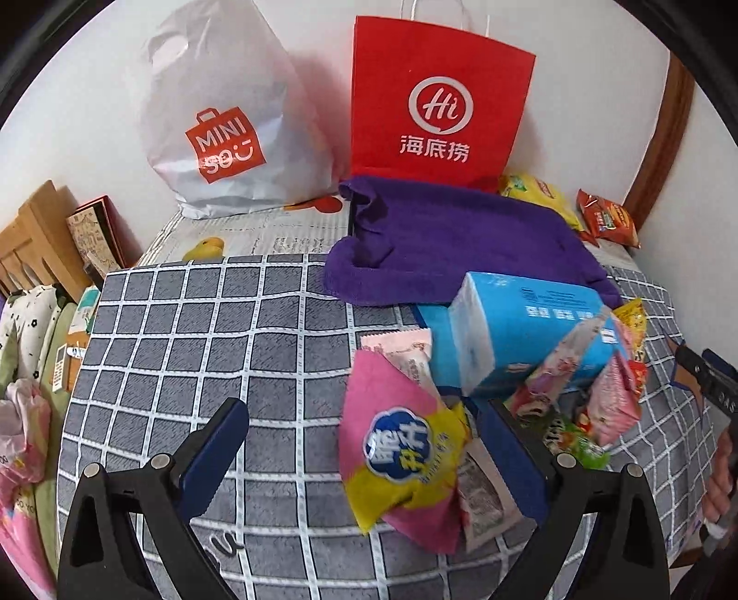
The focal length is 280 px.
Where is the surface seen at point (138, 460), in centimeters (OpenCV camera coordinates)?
(-17.1, 10.7, 14.5)

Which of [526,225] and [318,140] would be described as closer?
[318,140]

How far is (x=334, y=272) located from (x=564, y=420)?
228mm

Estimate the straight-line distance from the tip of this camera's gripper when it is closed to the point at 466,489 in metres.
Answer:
0.092

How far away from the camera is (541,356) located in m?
0.166

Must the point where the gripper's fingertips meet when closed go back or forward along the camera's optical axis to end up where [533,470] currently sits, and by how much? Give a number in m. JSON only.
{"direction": "back", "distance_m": 0.067}

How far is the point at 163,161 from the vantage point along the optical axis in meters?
0.268

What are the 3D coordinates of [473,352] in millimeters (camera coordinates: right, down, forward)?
(81, 23, 196)

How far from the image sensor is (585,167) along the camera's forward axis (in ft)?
1.304

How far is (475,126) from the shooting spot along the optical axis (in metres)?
0.290

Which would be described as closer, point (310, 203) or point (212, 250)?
point (212, 250)

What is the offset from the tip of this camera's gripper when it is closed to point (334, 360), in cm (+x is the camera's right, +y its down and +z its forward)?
(-2.2, -0.4, 9.0)

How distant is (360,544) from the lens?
5.19 inches

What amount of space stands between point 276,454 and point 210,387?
0.253 feet

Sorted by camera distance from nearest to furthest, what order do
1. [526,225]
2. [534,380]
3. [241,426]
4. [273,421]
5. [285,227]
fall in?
[241,426]
[534,380]
[273,421]
[285,227]
[526,225]

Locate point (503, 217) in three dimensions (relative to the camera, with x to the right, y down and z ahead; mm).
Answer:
(211, -154, 370)

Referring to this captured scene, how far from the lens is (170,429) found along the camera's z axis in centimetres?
16.9

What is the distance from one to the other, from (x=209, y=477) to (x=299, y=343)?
16.0cm

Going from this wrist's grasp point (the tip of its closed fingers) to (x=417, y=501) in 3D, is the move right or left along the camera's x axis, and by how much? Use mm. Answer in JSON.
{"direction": "right", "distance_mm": 26}

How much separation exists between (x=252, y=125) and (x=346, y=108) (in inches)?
6.96

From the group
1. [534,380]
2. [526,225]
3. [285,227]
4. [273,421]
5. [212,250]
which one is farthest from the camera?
[526,225]

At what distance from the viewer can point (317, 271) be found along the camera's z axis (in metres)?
0.270

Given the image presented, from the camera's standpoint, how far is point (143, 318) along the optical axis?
8.87 inches

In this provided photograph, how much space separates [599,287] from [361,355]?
32.4cm

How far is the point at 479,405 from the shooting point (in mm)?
201

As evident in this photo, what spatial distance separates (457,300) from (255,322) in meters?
0.175

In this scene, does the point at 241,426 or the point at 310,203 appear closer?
the point at 241,426
